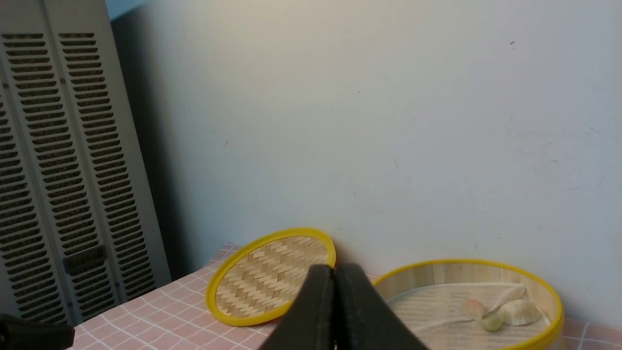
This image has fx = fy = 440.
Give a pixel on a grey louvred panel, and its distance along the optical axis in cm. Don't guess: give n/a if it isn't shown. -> column 63, row 160, 95.7cm
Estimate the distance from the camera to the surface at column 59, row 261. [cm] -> 95.3
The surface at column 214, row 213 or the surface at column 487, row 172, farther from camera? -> surface at column 214, row 213
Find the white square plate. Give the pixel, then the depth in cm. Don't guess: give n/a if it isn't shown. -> n/a
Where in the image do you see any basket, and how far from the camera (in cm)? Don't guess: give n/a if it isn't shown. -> column 485, row 269, 67.7cm
